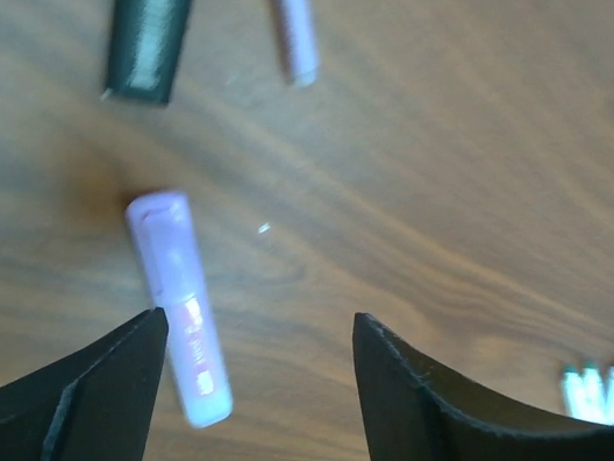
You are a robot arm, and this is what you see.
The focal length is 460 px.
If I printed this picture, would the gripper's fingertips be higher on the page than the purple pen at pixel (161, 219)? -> Nope.
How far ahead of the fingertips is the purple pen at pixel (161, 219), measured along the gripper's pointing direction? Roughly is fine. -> 2 in.
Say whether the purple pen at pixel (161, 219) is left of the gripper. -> Yep.
